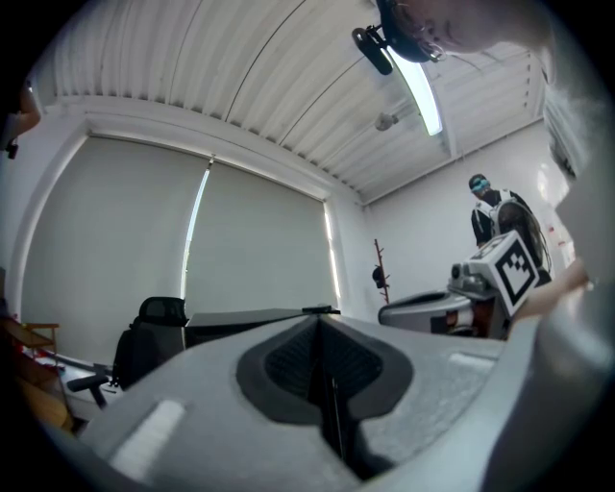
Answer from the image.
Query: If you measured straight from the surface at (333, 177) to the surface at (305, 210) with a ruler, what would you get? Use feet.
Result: 2.7
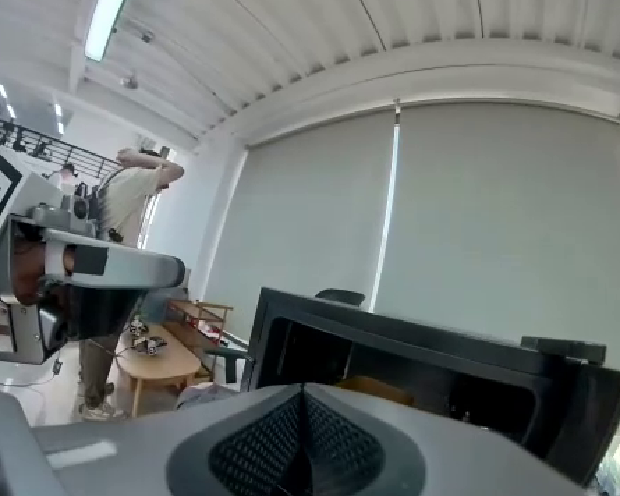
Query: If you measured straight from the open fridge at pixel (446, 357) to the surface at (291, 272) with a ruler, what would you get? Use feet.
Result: 4.7
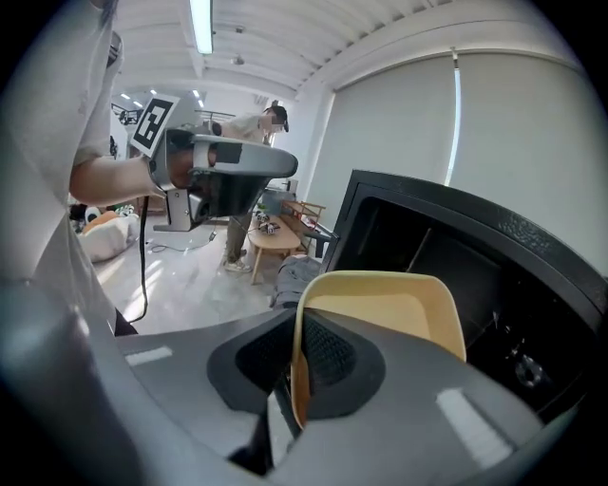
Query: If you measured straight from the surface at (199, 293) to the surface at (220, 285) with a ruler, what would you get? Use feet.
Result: 0.7
